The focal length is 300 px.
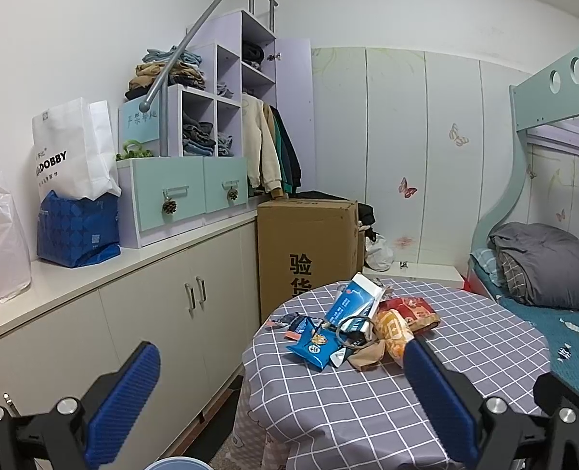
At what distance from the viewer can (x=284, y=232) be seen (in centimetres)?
137.7

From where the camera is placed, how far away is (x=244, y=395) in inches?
19.74

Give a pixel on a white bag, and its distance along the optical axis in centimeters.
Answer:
(71, 149), 66.2 centimeters

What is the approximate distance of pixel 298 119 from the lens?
187.1 centimetres

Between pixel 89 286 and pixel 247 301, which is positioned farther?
pixel 247 301

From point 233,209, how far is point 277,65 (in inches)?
45.03

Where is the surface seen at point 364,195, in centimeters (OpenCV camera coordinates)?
(49.6, -27.0, 192.2)

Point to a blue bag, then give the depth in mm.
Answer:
[81,231], 698 mm

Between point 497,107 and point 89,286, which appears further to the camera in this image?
point 497,107

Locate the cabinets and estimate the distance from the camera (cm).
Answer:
[162, 323], 84.1 cm

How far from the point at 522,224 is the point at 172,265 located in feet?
6.517

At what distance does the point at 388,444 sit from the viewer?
259 millimetres

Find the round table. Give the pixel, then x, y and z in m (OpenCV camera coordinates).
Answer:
(374, 419), at (0.108, 0.225, 0.304)

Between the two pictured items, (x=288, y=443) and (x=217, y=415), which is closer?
(x=288, y=443)

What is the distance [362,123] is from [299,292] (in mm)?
1179

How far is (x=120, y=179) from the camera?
2.758 feet

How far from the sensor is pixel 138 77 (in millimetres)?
1042

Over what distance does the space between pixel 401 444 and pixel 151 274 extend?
30.23 inches

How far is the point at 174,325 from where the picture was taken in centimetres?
89.1

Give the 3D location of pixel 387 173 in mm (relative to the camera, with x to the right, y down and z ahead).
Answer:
(640, -411, 1847)

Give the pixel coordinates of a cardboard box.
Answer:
(307,246)

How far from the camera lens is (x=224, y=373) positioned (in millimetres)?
1202
